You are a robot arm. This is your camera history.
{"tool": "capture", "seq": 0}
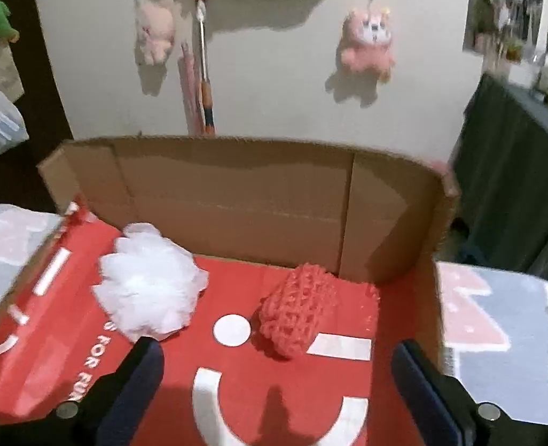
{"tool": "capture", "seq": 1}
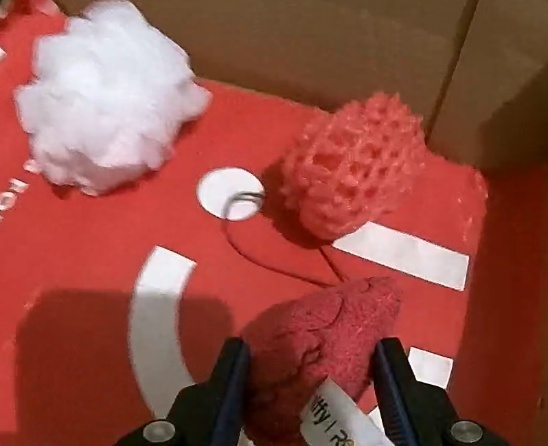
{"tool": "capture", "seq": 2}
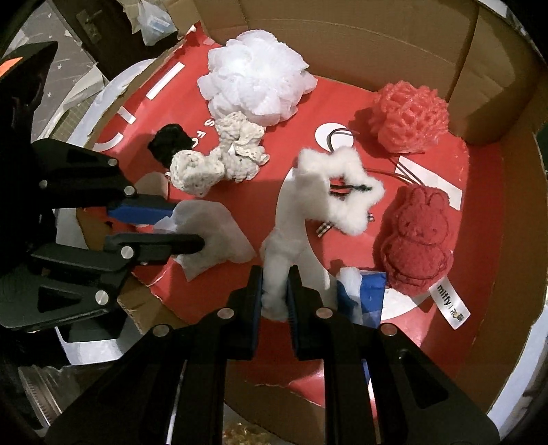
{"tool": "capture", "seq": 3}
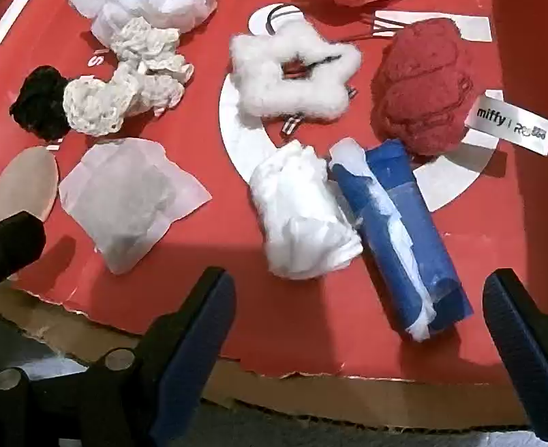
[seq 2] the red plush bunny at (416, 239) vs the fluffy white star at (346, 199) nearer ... red plush bunny
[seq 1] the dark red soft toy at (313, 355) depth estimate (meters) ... 0.103
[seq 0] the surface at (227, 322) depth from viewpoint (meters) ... 0.280
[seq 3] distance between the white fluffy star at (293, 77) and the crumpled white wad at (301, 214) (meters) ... 0.075
